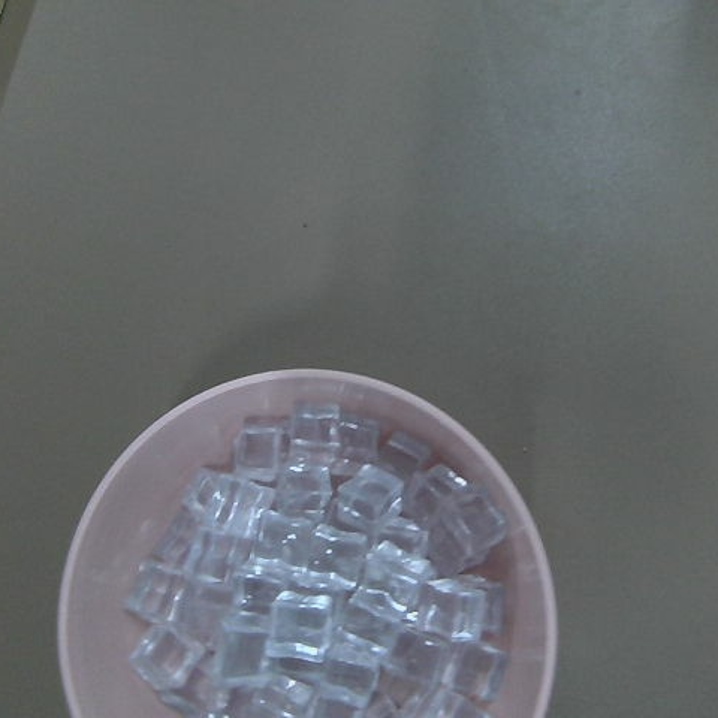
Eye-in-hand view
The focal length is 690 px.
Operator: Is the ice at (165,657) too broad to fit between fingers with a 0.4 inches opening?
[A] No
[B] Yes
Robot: [B] Yes
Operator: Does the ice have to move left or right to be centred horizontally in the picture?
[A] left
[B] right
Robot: [B] right
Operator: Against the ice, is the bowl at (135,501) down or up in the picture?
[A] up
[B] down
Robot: [A] up
